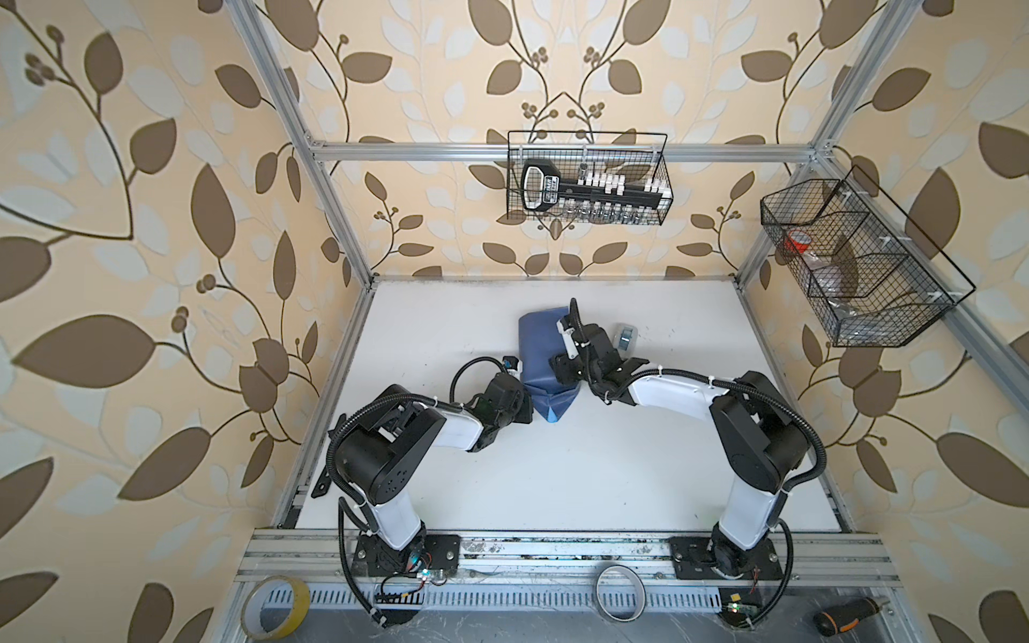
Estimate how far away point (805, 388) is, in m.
0.995
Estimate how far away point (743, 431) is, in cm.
48.8
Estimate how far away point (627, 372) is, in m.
0.687
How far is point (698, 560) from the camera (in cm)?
74.7
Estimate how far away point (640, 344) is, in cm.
107.5
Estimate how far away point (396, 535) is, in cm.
61.2
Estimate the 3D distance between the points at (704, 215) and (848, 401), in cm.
55.9
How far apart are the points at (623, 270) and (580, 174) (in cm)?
48.8
